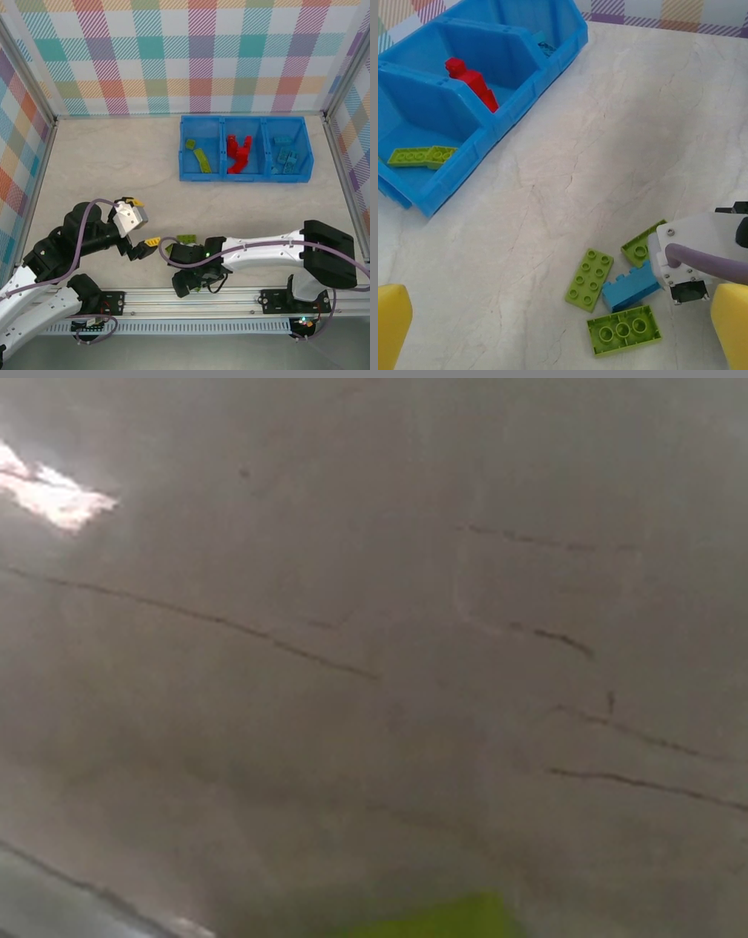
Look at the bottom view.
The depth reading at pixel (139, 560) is 10.1 centimeters.
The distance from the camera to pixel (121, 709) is 10.6 centimeters.
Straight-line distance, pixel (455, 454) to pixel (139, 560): 2.9 centimeters.
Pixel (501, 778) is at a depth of 10.5 centimeters.
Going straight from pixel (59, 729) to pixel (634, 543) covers 5.5 centimeters.
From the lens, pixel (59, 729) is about 10.8 centimeters away.
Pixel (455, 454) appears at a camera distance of 9.6 centimeters.
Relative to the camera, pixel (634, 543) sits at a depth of 9.6 centimeters.
